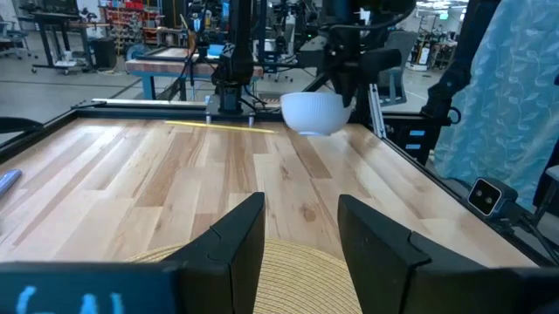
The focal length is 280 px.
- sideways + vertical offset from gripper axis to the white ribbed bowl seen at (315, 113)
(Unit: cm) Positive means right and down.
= (5.1, 4.2)
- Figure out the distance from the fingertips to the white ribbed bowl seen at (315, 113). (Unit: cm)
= 42.2
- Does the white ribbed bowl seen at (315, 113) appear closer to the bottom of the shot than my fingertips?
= no
